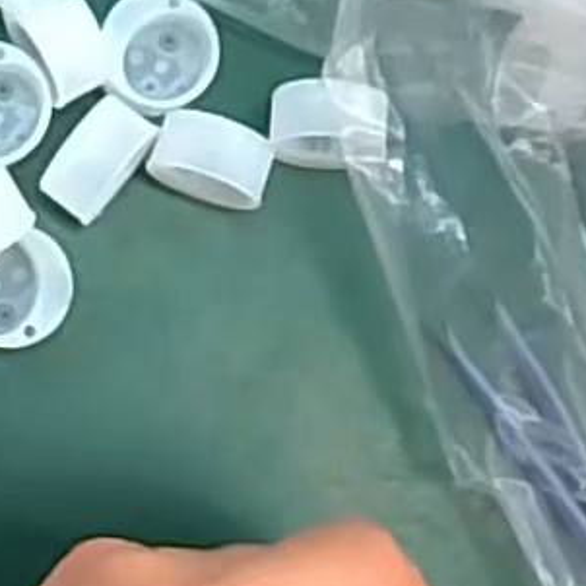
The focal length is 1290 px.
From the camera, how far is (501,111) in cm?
27.3

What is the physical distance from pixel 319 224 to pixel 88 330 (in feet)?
0.202

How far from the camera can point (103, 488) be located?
296mm

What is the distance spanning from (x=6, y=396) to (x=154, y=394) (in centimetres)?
3.4

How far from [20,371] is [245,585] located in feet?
0.326

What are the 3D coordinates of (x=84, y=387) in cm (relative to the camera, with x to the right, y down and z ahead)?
(-4.8, 2.2, 29.5)

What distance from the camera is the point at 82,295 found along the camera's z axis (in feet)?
0.962

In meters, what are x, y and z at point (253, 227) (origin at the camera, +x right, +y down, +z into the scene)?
(-0.009, -0.015, 0.305)

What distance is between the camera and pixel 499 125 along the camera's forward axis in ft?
0.896

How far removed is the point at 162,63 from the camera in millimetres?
298

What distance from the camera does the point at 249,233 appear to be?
1.001 ft

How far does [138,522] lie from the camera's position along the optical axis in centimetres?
29.9

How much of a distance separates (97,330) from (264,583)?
0.097 m

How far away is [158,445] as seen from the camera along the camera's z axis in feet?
0.979

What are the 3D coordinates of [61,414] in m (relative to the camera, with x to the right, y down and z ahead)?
(-0.053, 0.028, 0.294)

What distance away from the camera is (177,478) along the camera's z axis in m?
0.299

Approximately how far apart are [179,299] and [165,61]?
56 millimetres
